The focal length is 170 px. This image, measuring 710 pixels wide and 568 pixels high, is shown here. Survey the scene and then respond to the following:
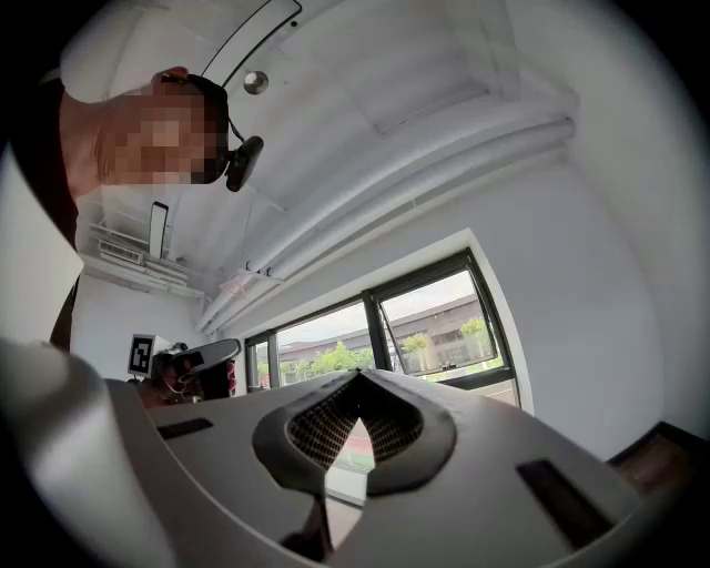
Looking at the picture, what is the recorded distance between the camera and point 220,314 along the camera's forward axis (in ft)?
6.697

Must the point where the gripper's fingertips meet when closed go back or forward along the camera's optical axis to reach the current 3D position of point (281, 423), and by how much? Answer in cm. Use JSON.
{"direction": "back", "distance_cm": 6.2}

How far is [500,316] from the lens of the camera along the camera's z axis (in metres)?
0.850

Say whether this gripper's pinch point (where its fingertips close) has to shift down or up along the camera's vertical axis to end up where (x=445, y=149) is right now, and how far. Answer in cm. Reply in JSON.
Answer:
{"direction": "up", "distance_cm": 76.9}

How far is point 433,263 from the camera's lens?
46.87 inches

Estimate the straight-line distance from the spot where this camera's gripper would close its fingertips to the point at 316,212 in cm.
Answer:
92.3

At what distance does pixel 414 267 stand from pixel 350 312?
74.7 cm

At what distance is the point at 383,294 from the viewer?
1.356 m

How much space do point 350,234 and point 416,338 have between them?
98.2 centimetres

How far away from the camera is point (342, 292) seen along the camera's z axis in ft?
4.563

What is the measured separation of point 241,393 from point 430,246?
3.372 metres

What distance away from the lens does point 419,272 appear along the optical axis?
1234 millimetres

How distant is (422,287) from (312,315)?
118.4 cm

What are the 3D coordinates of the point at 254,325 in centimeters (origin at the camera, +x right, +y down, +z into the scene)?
(-134.2, 49.7, 195.4)

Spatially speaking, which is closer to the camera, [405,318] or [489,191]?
[489,191]

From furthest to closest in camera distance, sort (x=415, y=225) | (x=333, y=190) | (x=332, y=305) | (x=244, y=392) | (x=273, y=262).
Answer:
(x=244, y=392), (x=332, y=305), (x=273, y=262), (x=415, y=225), (x=333, y=190)

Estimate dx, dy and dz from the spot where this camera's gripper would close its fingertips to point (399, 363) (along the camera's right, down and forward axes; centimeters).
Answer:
(36.6, 59.3, 122.5)

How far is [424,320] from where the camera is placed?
1.317m

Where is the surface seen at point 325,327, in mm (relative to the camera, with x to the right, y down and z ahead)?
(-346, 436, 1759)

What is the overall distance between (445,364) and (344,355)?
0.913 metres

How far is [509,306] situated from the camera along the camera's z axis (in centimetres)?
64.7

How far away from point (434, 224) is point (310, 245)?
2.733 feet

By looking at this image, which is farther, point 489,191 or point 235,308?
point 235,308

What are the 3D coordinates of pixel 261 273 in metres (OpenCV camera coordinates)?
(-0.822, -0.120, 1.310)

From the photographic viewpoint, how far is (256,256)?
44.42 inches

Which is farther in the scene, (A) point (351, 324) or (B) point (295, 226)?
(A) point (351, 324)

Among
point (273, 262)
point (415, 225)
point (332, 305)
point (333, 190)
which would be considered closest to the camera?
point (333, 190)
